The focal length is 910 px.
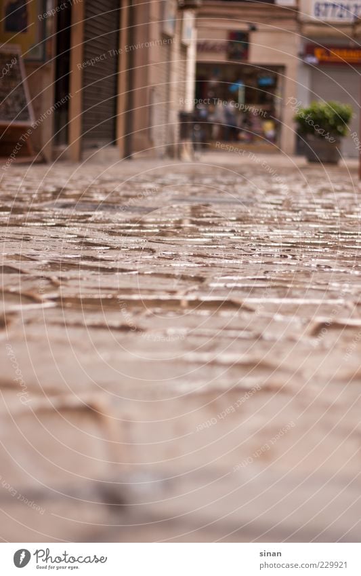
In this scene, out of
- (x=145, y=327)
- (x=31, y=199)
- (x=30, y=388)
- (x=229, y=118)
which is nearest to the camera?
(x=30, y=388)

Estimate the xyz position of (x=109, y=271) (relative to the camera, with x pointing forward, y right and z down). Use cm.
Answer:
(271, -21, -5)

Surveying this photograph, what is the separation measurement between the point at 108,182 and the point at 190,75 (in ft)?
45.8

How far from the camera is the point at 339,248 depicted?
3.53 m

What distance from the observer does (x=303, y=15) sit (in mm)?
21141

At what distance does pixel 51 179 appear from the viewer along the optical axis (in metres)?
7.65

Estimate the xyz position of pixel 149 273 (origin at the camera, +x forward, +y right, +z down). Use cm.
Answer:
(269, -9, -4)

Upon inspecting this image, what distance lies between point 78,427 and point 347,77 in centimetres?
2476

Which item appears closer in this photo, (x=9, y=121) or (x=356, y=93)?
(x=9, y=121)

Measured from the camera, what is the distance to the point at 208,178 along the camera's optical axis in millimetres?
8891

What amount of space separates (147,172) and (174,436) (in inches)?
341

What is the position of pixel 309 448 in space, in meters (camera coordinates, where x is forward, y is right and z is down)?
(1.14, 0.16, 0.20)

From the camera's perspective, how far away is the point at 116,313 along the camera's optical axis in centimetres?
204

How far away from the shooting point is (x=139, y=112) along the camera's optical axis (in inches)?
588

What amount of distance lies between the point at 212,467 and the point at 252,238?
9.07 feet

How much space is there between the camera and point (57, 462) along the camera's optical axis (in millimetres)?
1064

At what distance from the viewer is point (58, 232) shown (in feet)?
12.5

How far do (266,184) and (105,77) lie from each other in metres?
5.39

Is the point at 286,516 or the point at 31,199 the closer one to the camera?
the point at 286,516

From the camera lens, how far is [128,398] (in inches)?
52.9

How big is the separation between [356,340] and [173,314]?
0.43 metres

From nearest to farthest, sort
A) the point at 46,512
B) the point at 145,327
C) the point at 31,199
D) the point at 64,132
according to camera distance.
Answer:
the point at 46,512, the point at 145,327, the point at 31,199, the point at 64,132

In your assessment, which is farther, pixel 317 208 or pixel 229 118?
pixel 229 118
